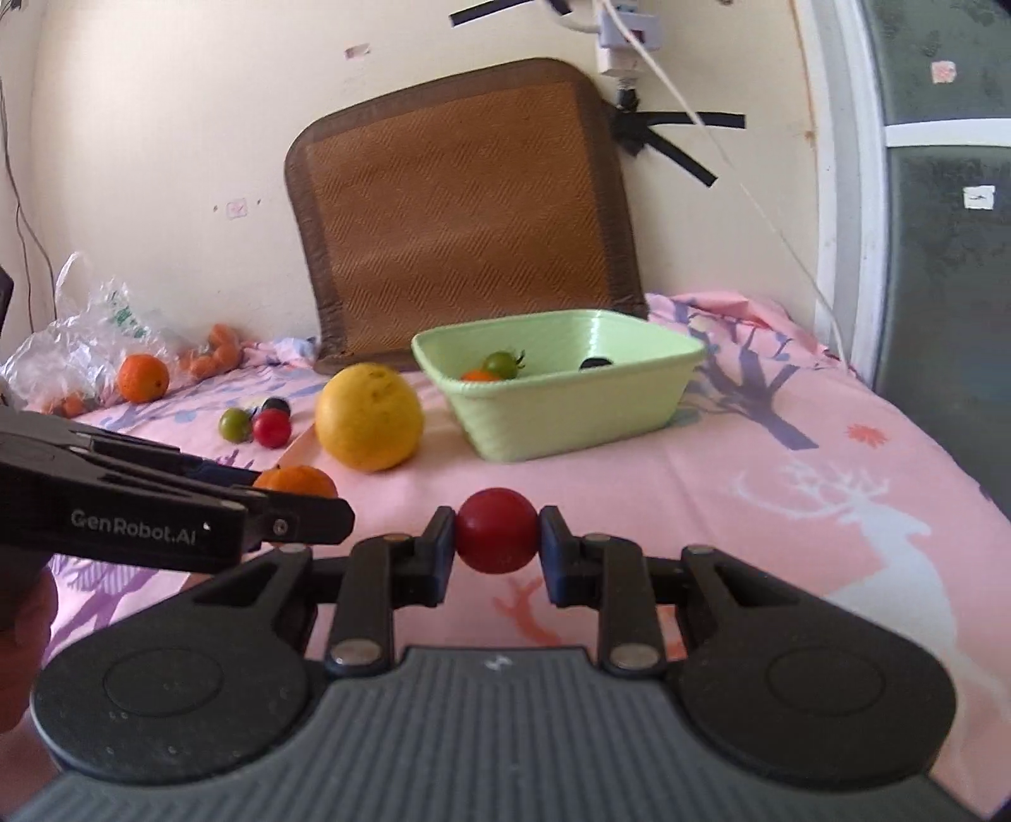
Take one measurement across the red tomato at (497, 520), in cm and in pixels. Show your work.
Real size ≈ 2.5 cm
Edge pixels: (497, 487), (497, 574)
Size in the image = 574 - 487 = 87 px
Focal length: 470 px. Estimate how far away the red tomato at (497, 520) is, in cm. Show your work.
Distance = focal length · real size / size in the image = 470 · 2.5 / 87 = 13.5 cm
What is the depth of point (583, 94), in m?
0.428
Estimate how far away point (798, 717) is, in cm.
3.7
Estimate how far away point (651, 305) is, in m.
0.504
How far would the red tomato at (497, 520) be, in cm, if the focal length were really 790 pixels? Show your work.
Distance = focal length · real size / size in the image = 790 · 2.5 / 87 = 22.7 cm
